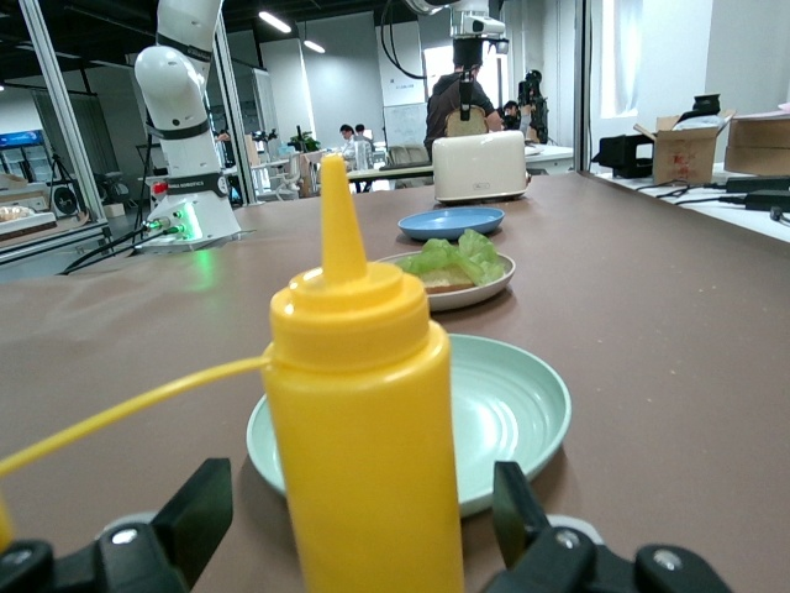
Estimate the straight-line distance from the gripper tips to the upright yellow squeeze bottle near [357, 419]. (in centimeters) 7.3 cm.
